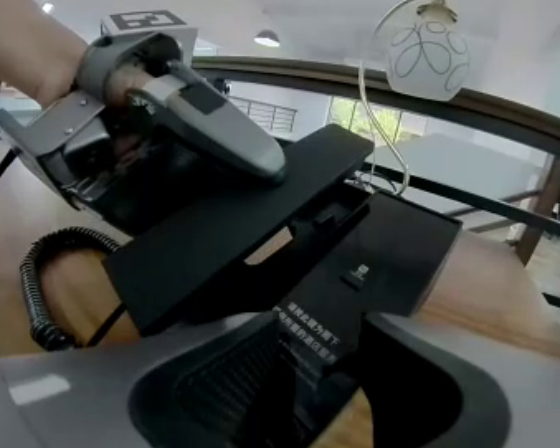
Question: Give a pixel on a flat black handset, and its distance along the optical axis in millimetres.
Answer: (235,225), 136 mm

